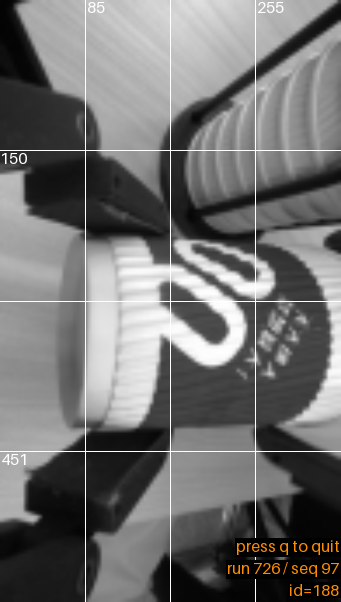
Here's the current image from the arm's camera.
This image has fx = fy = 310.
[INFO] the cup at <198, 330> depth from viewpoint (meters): 0.068
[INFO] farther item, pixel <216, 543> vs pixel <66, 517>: pixel <216, 543>
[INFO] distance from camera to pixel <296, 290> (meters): 0.077
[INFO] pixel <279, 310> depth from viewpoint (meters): 0.074
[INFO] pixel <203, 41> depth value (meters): 0.213
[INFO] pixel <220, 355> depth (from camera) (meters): 0.069
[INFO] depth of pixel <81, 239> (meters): 0.077
